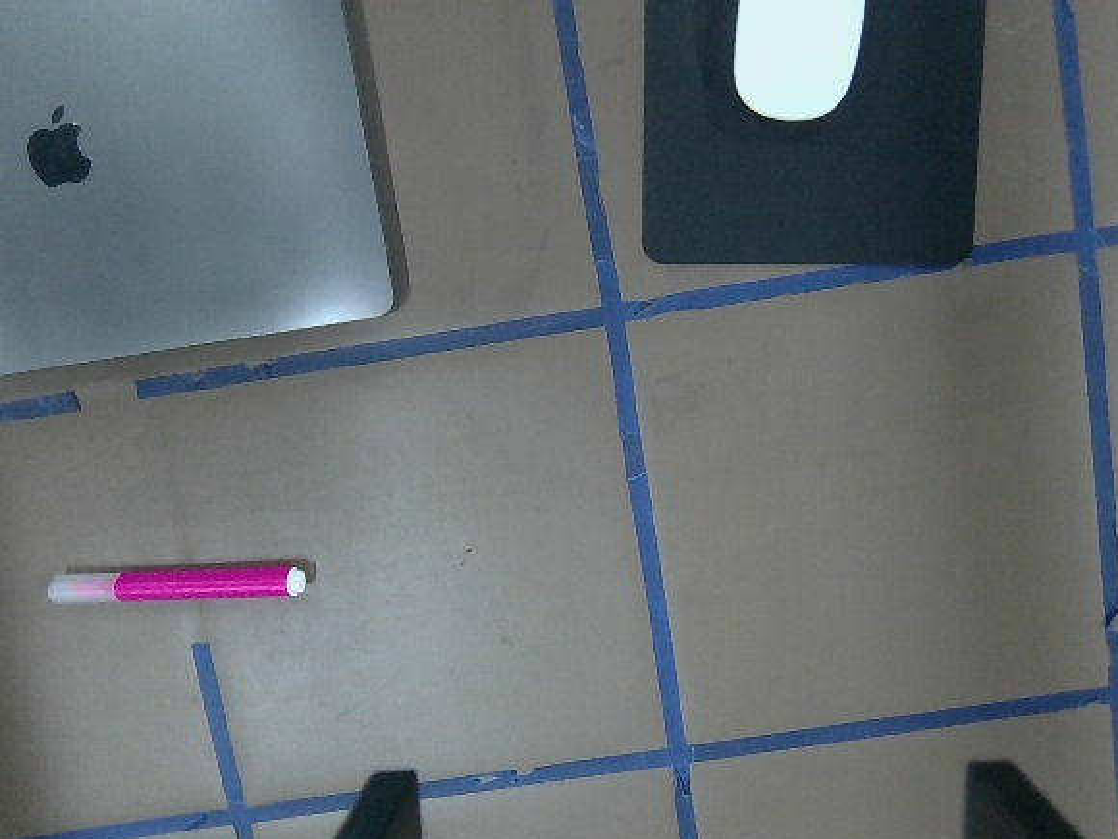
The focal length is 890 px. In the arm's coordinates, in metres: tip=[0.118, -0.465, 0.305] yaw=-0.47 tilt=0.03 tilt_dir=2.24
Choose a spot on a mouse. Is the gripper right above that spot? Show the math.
Mouse: at (795, 56)
Where the gripper would land: (663, 526)
Error right in the picture ≈ 0.066 m
Error up in the picture ≈ 0.230 m
Picture right, in the arm's axes = (cos(yaw), sin(yaw)) = (cos(-0.47), sin(-0.47)) = (0.892, -0.453)
Picture up, in the arm's axes = (-sin(yaw), cos(yaw)) = (0.453, 0.892)
Move = error right × picture right + error up × picture up = 0.066 × (0.892, -0.453) + 0.230 × (0.453, 0.892) = (0.163, 0.175) m
Target = tip + move = (0.118, -0.465) + (0.163, 0.175) = (0.281, -0.290) m
Distance to move = √(0.163² + 0.175²) = 0.239 m
Lined up (within 0.02 m)? 0.239 ≥ 0.02, so no
